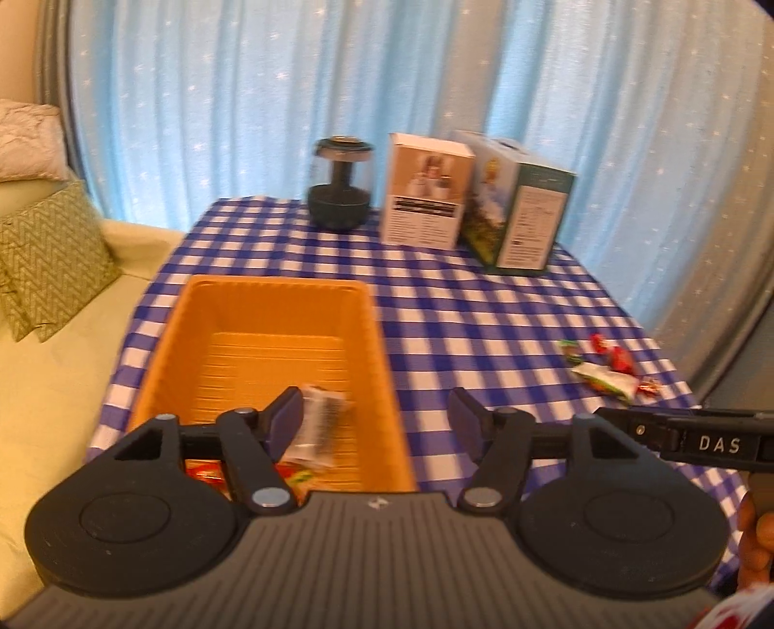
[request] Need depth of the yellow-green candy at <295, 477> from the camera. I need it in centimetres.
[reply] 27.3 centimetres
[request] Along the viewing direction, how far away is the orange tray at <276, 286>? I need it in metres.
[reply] 0.394 metres
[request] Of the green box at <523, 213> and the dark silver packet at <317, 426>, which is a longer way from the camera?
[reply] the green box
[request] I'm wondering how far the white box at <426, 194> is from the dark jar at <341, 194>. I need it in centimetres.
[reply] 15.7 centimetres
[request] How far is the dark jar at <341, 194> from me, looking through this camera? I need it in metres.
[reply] 0.639 metres
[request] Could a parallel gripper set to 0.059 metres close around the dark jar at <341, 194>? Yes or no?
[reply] no
